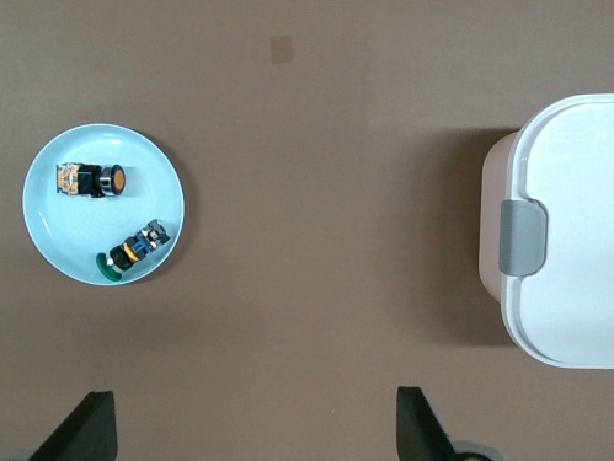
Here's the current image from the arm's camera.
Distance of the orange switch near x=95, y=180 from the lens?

about 514 mm

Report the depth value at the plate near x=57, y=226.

about 550 mm

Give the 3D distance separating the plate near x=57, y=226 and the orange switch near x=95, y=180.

about 88 mm

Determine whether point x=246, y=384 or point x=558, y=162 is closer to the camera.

point x=558, y=162

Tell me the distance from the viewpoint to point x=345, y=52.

about 530 mm

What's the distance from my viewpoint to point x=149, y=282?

about 562 mm

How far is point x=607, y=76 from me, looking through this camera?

about 539 mm

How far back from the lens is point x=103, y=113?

about 535 mm

